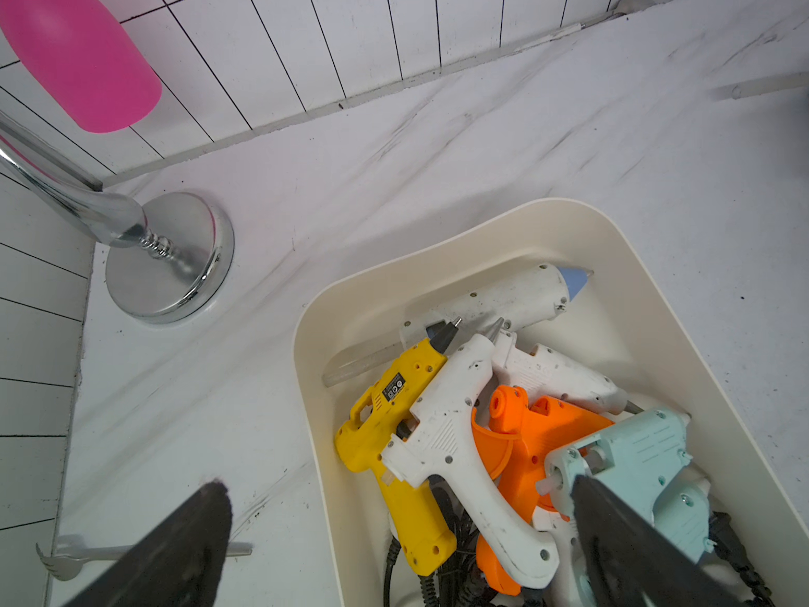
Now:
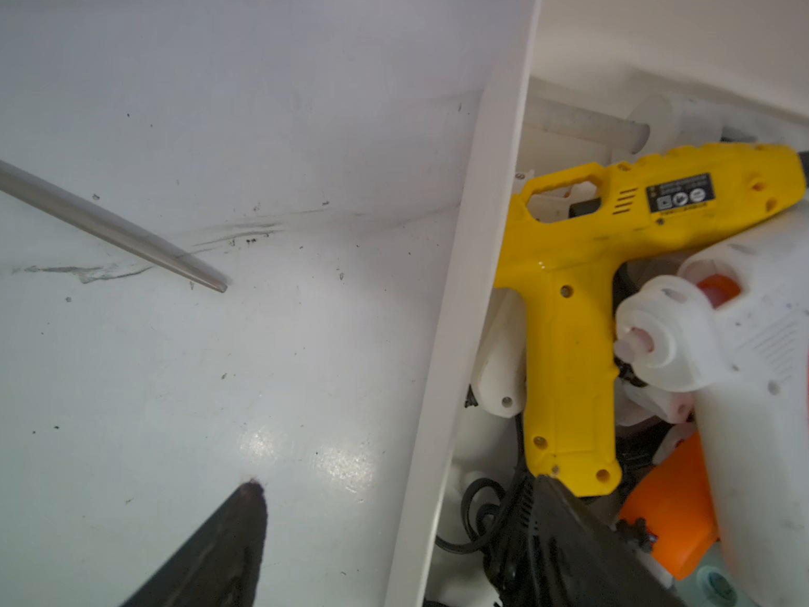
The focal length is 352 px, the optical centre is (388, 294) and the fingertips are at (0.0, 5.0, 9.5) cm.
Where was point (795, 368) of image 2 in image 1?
[458, 443]
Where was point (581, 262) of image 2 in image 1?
[377, 440]
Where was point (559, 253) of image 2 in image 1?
[366, 441]
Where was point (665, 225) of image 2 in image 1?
[395, 403]
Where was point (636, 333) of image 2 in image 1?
[387, 470]
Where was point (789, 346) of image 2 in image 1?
[451, 434]
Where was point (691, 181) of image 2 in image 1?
[395, 379]
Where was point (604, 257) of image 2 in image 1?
[384, 432]
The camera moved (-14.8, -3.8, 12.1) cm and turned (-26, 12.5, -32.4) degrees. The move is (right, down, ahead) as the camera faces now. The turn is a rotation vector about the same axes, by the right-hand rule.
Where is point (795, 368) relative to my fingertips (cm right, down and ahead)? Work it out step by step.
In image 1: (458, 443)
Lens distortion: small
Corrected for the turn = (458, 443) rotated by (26, -12.5, 32.4) degrees = (340, 274)
Shift in x = 340 - 795 = -455 px
Pixels from centre = 340 - 388 = -48 px
Depth = (focal length × move right - pixels from centre × move ahead) / shift = (352 × (-14.8) - (-48) × 12.1) / (-455) = (-5209.6 - (-580.8)) / (-455) = -4628.8 / (-455) = 10.2 cm
Right of the camera = (x - centre x) × depth / focal length = (795 - 388) × 10.2 / 352 = 11.8 cm
Down from the camera = (y - centre y) × depth / focal length = (368 - 294) × 10.2 / 352 = 2.1 cm
Offset = (right, down, depth) - fingertips = (11.8, 2.1, 10.2) - (0.0, 5.0, 9.5) = (11.8, -2.9, 0.7) cm
Is that point where the fingertips would close? no
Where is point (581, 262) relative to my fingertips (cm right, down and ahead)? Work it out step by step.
In image 1: (377, 440)
Lens distortion: small
Corrected for the turn = (377, 440) rotated by (26, -12.5, 32.4) degrees = (272, 234)
Shift in x = 272 - 581 = -309 px
Pixels from centre = 272 - 388 = -116 px
Depth = (focal length × move right - pixels from centre × move ahead) / shift = (352 × (-14.8) - (-116) × 12.1) / (-309) = (-5209.6 - (-1403.6)) / (-309) = -3806 / (-309) = 12.3 cm
Right of the camera = (x - centre x) × depth / focal length = (581 - 388) × 12.3 / 352 = 6.7 cm
Down from the camera = (y - centre y) × depth / focal length = (262 - 294) × 12.3 / 352 = -1.1 cm
Offset = (right, down, depth) - fingertips = (6.7, -1.1, 12.3) - (0.0, 5.0, 9.5) = (6.7, -6.1, 2.8) cm
Is that point where the fingertips would close? no
